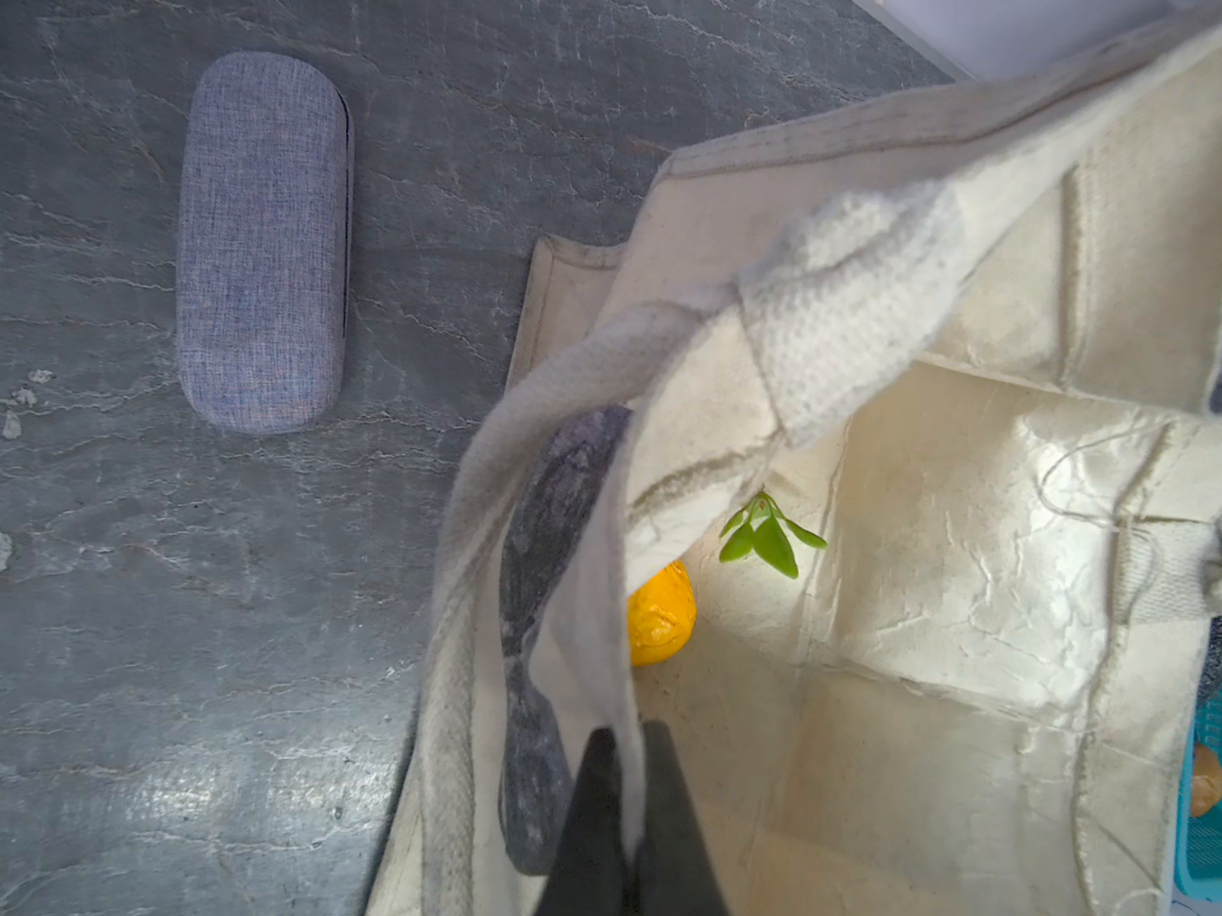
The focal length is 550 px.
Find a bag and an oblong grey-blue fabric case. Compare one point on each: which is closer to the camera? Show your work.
Bag: at (902, 317), depth ≈ 7.7 cm
Oblong grey-blue fabric case: at (265, 162), depth ≈ 23.7 cm
Comparison: 7.7 < 23.7
Answer: bag
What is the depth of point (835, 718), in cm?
29.2
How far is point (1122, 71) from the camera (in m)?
0.078
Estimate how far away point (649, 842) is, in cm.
6.9
